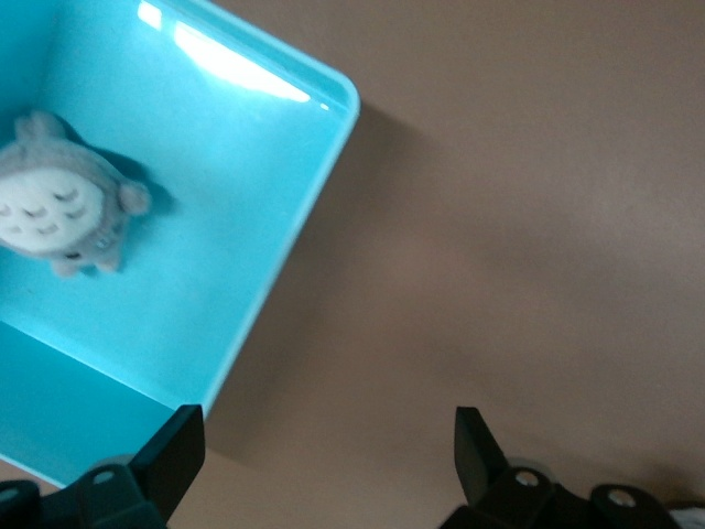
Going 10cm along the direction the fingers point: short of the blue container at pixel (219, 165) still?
Yes.
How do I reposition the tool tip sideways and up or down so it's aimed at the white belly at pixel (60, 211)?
Left 18.4cm; up 9.0cm.
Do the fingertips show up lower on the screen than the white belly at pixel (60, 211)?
Yes.
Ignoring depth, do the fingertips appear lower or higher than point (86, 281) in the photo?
Lower.
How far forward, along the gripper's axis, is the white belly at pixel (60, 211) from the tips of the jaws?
12.1cm.
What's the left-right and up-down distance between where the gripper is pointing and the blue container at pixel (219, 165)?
Left 9.1cm; up 12.5cm.
